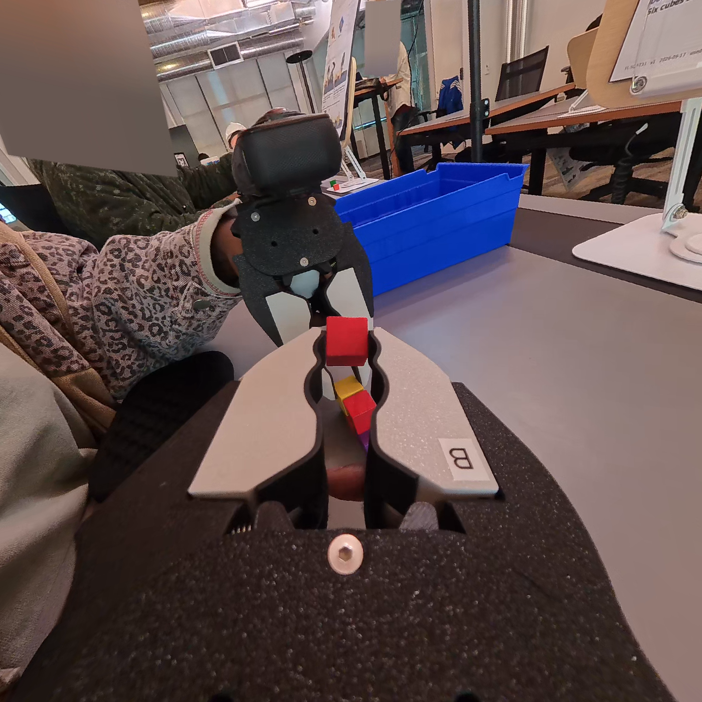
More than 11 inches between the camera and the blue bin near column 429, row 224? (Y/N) Y
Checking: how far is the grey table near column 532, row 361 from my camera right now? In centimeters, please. About 26.0 centimeters
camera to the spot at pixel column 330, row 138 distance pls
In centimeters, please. About 12.5 centimeters
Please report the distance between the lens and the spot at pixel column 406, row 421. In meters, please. About 0.081 meters
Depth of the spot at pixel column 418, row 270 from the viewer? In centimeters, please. About 42.1 centimeters
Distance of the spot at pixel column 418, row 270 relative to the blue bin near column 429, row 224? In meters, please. About 0.063 meters
